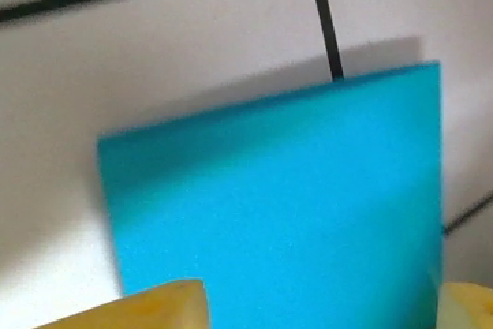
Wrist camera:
how far forward must the claw go to be level with the teal paper sheet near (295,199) Answer: 0.045 m.
How far is the teal paper sheet displaced sideways from the gripper fingers? Answer: Left by 0.006 m.
